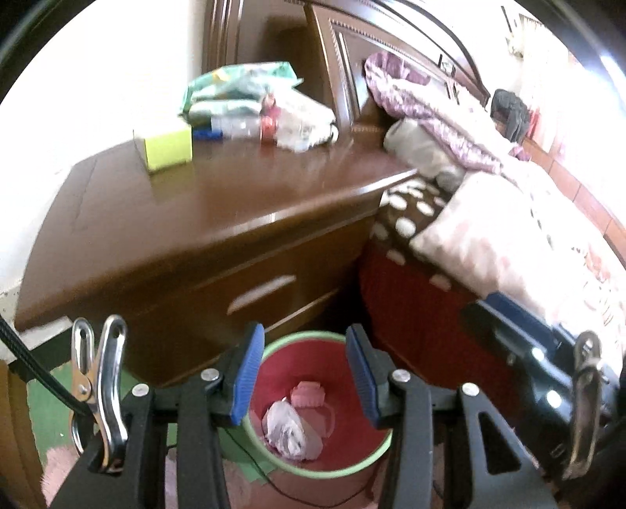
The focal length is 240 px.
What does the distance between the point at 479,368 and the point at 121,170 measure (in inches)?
22.50

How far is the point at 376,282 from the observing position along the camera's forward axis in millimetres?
409

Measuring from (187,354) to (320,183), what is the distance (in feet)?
0.807

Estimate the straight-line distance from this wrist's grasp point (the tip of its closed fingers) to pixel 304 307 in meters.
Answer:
0.256

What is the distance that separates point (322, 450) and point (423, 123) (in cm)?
71.2

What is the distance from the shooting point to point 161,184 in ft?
0.605

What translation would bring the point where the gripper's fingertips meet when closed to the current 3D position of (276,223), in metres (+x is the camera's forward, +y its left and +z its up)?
(0.033, 0.018, 0.065)

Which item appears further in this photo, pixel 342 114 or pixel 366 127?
pixel 366 127

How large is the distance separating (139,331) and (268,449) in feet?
0.743

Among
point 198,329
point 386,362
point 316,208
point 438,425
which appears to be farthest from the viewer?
point 198,329

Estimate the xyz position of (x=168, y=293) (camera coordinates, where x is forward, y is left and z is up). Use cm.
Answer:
(17.7, 11.1, -2.1)

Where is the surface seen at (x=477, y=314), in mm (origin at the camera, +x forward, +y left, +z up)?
(96, -87, -23)

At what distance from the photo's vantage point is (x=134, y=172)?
20.6 centimetres

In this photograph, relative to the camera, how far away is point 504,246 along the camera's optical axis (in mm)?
213

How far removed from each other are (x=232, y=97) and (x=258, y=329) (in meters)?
0.356

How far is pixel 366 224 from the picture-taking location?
0.331m

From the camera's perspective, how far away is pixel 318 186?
20.0 cm

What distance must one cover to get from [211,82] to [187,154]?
16.1 cm

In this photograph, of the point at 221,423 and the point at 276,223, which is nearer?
the point at 221,423

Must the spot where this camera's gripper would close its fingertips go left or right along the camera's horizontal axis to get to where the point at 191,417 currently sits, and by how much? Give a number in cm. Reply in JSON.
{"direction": "left", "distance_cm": 3.2}

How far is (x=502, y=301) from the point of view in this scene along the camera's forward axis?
4.32 inches

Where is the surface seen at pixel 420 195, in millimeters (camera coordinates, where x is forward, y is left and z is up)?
(373, -208, 127)

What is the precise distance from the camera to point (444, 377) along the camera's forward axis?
0.351 metres

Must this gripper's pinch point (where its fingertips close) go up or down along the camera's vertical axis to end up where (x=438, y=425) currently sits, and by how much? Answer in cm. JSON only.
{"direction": "down", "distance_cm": 2.0}

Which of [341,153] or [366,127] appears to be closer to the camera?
[341,153]

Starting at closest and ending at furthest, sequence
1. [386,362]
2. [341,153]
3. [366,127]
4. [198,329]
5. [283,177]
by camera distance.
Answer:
[386,362] → [283,177] → [198,329] → [341,153] → [366,127]

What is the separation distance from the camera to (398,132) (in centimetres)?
40.8
